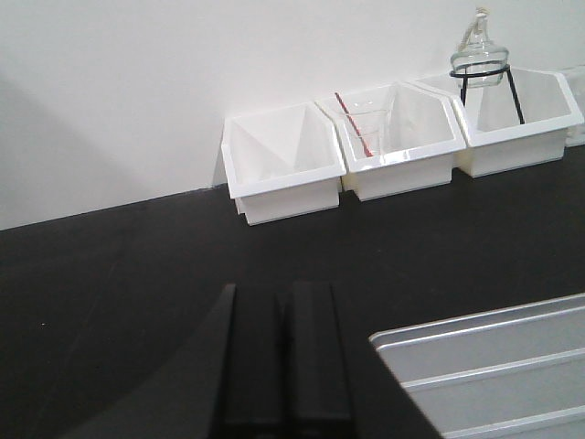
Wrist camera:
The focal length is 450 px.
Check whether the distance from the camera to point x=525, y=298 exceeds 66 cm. No
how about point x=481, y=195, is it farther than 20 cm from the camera Yes
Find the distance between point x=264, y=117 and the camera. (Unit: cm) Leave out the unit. 76.2
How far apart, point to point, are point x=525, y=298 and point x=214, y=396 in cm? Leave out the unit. 38.5
